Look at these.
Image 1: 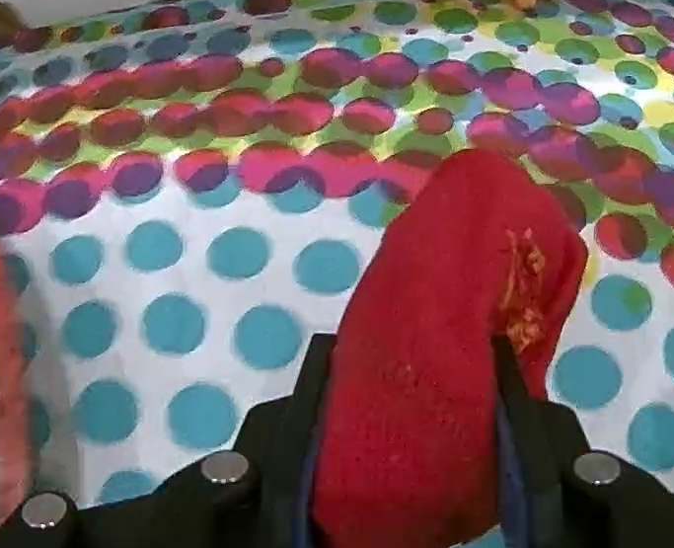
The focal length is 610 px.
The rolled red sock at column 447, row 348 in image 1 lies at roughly 9.1 cm from the camera.
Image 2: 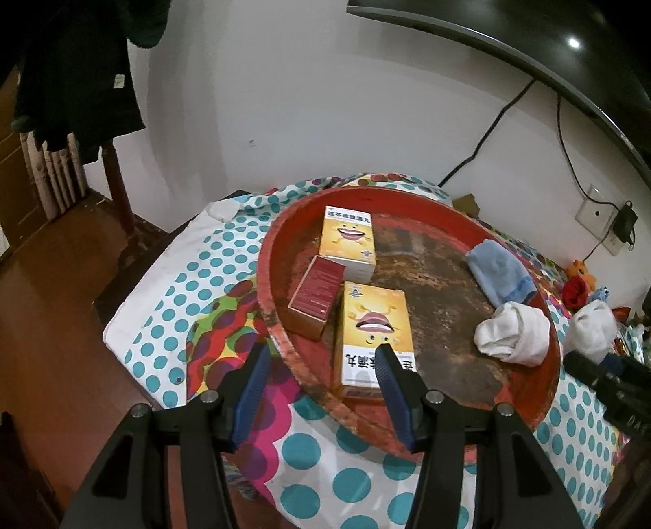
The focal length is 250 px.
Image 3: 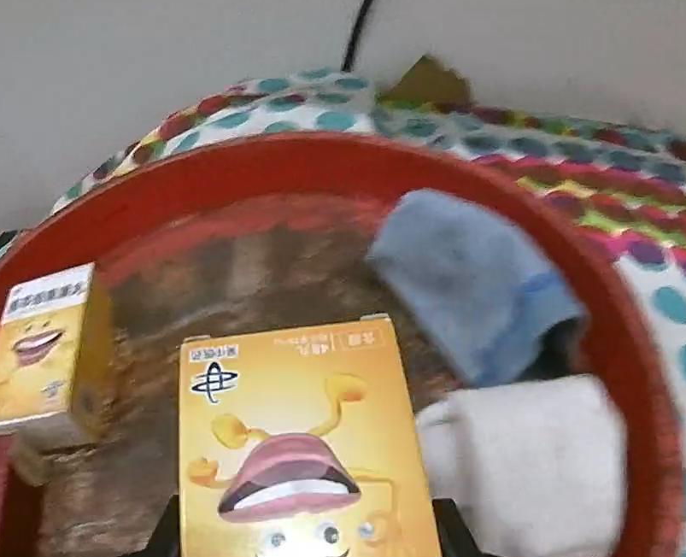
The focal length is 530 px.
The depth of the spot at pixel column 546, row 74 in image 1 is 27.2 cm.
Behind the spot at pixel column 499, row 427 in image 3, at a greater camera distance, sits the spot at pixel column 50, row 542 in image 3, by 2.5 cm.
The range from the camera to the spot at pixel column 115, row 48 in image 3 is 39.9 cm.
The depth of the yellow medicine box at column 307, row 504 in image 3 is 9.3 cm.
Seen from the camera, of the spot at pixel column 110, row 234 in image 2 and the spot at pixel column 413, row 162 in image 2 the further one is the spot at pixel column 110, row 234 in image 2.
